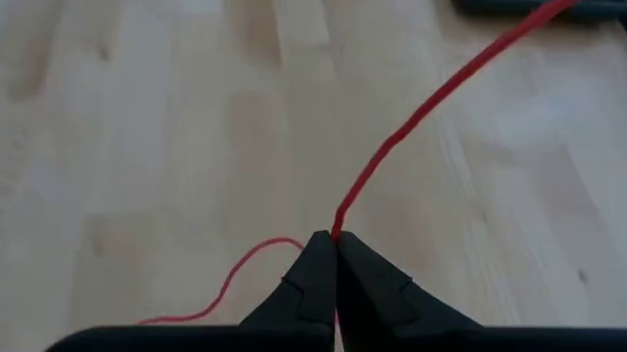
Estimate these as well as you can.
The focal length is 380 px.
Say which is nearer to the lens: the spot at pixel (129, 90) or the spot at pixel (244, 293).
the spot at pixel (244, 293)
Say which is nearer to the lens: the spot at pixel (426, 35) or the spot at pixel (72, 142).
the spot at pixel (72, 142)
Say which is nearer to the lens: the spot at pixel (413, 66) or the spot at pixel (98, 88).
the spot at pixel (98, 88)
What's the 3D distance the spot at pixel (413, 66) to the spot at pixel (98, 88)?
about 24.6 centimeters
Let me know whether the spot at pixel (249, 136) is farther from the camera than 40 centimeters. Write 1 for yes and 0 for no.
0
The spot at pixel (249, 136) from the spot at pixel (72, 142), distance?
about 11.8 centimeters
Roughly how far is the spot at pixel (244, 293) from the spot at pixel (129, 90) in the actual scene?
about 16.9 centimeters
